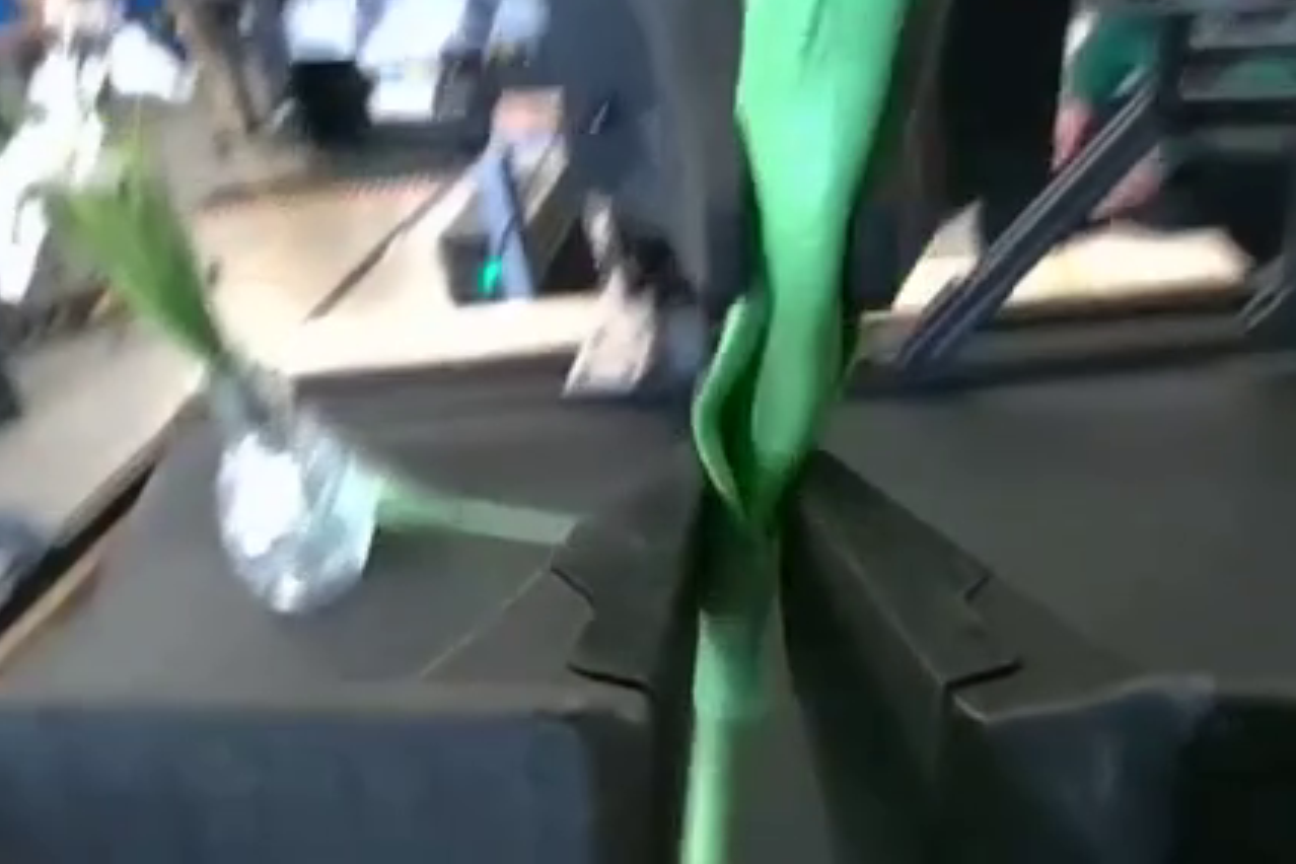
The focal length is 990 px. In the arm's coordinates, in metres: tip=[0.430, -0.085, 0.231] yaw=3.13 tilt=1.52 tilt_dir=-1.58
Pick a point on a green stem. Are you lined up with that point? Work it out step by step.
Green stem: pixel (737, 485)
Spot straight below the gripper: (746, 498)
Gap right in the image: about -0.001 m
Gap up in the image: about -0.013 m
Image right, in the arm's axes = (cos(yaw), sin(yaw)) = (cos(3.13), sin(3.13)) = (-1.000, 0.012)
Image up, in the arm's axes = (-sin(yaw), cos(yaw)) = (-0.012, -1.000)
Move = gap right * image right + gap up * image up = -0.001 * (-1.000, 0.012) + (-0.013) * (-0.012, -1.000) = (0.001, 0.013) m
Target = tip + move = (0.430, -0.085) + (0.001, 0.013) = (0.431, -0.072) m
Distance to move = sqrt(0.001^2 + 0.013^2) = 0.013 m
Lined up (within 0.02 m)? 0.013 < 0.02, so yes
